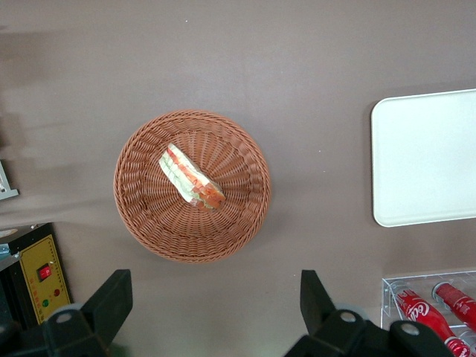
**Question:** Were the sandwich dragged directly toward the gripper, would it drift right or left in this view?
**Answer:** Right.

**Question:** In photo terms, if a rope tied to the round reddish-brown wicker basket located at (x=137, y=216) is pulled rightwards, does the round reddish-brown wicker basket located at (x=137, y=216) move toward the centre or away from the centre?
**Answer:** Toward the centre.

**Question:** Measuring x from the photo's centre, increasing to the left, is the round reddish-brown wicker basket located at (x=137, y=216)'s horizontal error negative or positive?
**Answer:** Positive.

